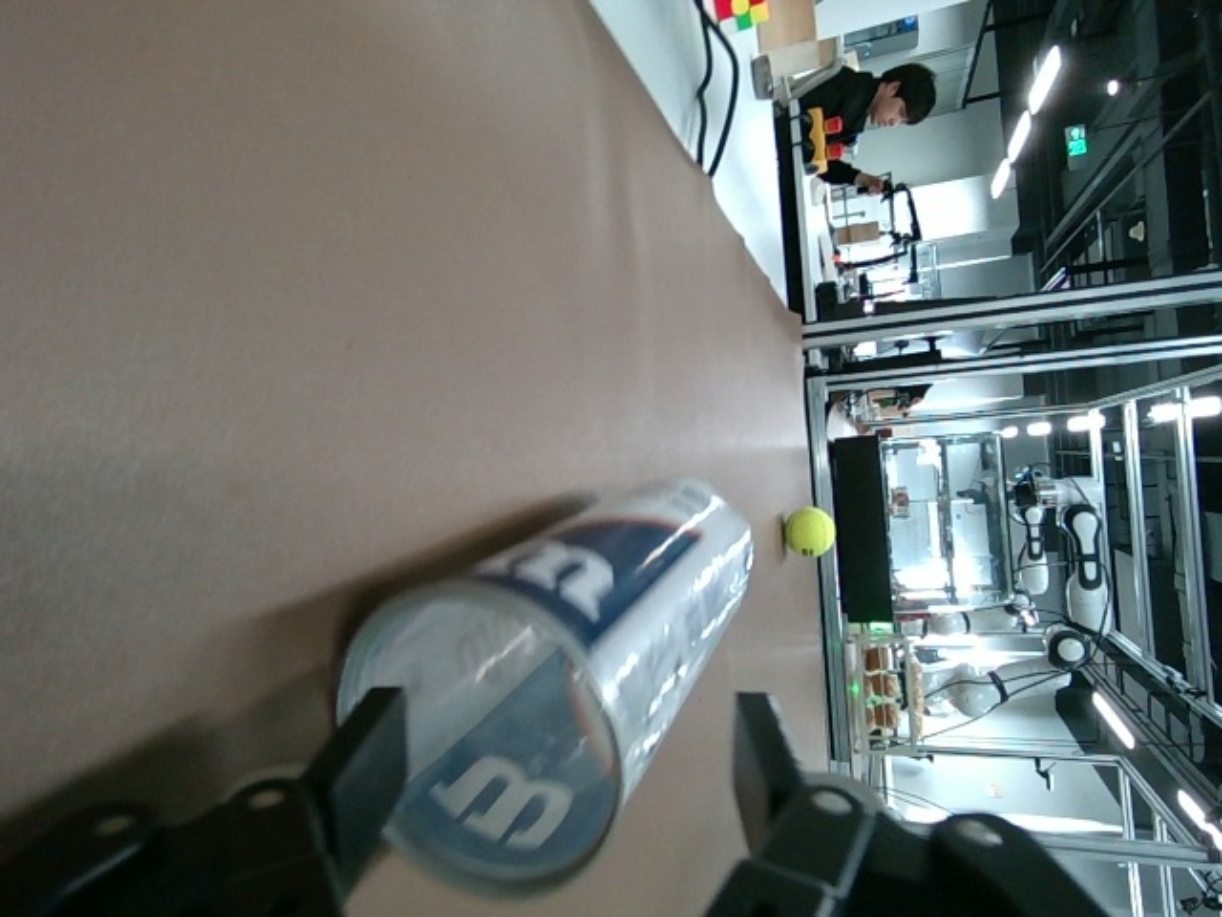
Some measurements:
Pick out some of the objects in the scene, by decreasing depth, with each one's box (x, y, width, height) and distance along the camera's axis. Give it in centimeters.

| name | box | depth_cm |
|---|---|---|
| yellow tennis ball | [785, 506, 51, 52] | 97.9 |
| clear plastic canister | [338, 480, 414, 408] | 19.8 |

